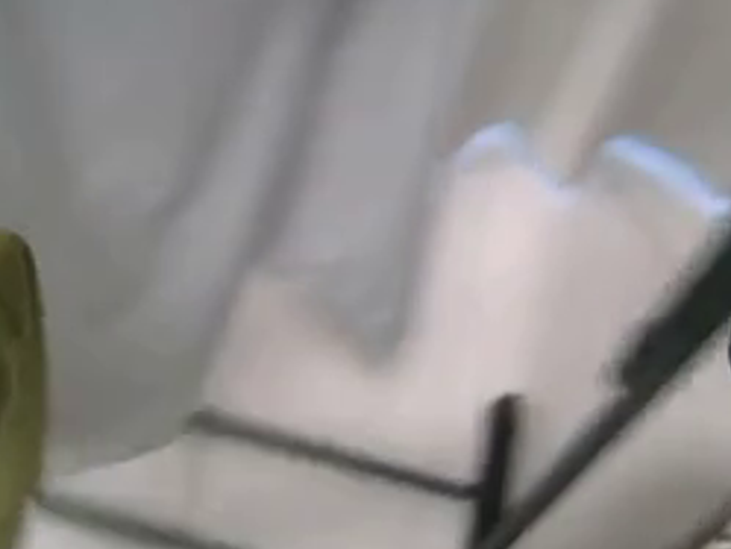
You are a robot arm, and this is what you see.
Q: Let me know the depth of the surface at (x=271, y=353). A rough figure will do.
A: 113 centimetres
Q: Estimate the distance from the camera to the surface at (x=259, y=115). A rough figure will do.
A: 55 centimetres
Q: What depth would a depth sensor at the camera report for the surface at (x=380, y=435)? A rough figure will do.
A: 109 centimetres
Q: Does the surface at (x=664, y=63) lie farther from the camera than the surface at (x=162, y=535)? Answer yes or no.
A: yes
